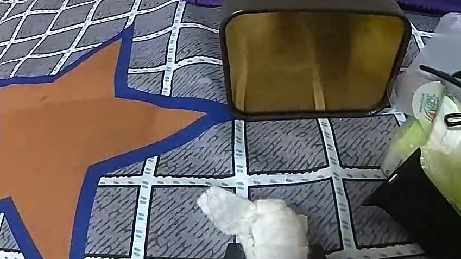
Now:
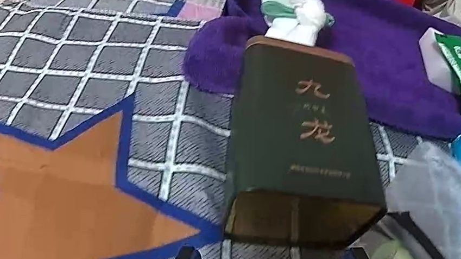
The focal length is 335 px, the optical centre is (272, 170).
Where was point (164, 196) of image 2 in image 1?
[166, 92]
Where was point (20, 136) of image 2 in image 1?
[23, 81]
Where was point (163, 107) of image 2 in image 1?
[161, 24]
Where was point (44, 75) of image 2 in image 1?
[46, 36]
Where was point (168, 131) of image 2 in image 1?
[167, 39]
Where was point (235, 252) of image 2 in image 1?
[251, 130]
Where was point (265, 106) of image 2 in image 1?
out of view
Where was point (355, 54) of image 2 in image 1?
out of view
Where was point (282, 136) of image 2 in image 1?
out of view
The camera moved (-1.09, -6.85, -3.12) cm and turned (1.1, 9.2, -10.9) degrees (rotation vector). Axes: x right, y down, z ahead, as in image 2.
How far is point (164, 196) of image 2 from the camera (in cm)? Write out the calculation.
In image 1: (166, 92)
Lens distortion: too large to triangulate
Depth ≈ 19.5 cm
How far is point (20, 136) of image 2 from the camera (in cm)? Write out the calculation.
In image 1: (23, 81)
Lens distortion: too large to triangulate
Depth ≈ 18.4 cm
